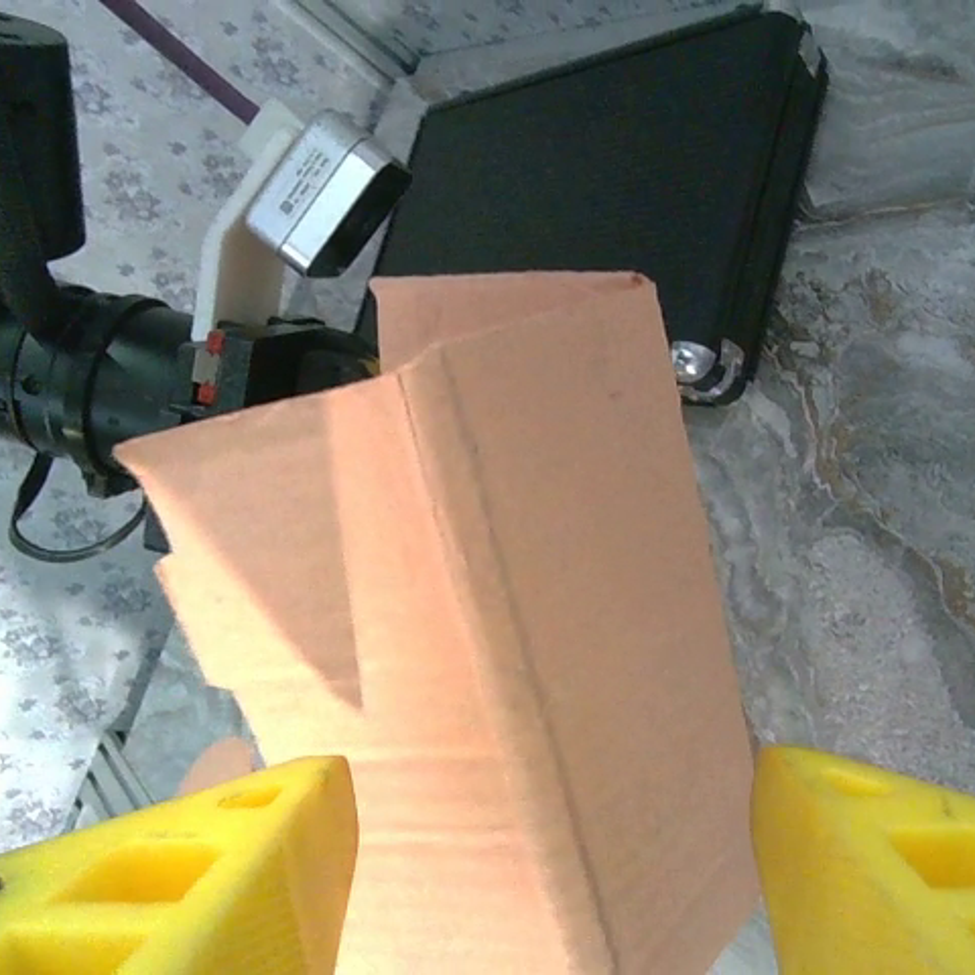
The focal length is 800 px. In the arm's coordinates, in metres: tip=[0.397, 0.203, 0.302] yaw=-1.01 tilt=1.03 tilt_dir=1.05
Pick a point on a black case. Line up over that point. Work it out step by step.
Black case: at (653, 157)
Spot straight below the gripper: (587, 790)
Offset right in the image ≈ -0.085 m (measured in the arm's xy plane; from this camera angle, the point appears right of the landing spot)
Offset up in the image ≈ 0.326 m
Image right, in the arm's axes = (cos(yaw), sin(yaw)) = (cos(-1.01), sin(-1.01)) = (0.532, -0.847)
Image up, in the arm's axes = (-sin(yaw), cos(yaw)) = (0.847, 0.532)
Move = offset right · image right + offset up · image up = -0.085 · (0.532, -0.847) + 0.326 · (0.847, 0.532) = (0.231, 0.245) m
Target = tip + move = (0.397, 0.203) + (0.231, 0.245) = (0.628, 0.448) m
Length of the move = √(0.231² + 0.245²) = 0.337 m
Lined up before the move (within 0.02 m)? 0.337 ≥ 0.02, so no
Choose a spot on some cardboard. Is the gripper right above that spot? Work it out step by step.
Cardboard: at (441, 569)
Spot straight below the gripper: (587, 790)
Offset right in the image ≈ -0.005 m
Offset up in the image ≈ 0.024 m
Image right, in the arm's axes = (cos(yaw), sin(yaw)) = (cos(-1.01), sin(-1.01)) = (0.532, -0.847)
Image up, in the arm's axes = (-sin(yaw), cos(yaw)) = (0.847, 0.532)
Move = offset right · image right + offset up · image up = -0.005 · (0.532, -0.847) + 0.024 · (0.847, 0.532) = (0.018, 0.017) m
Target = tip + move = (0.397, 0.203) + (0.018, 0.017) = (0.415, 0.220) m
Length of the move = √(0.018² + 0.017²) = 0.025 m
Lined up (within 0.02 m)? 0.025 ≥ 0.02, so no
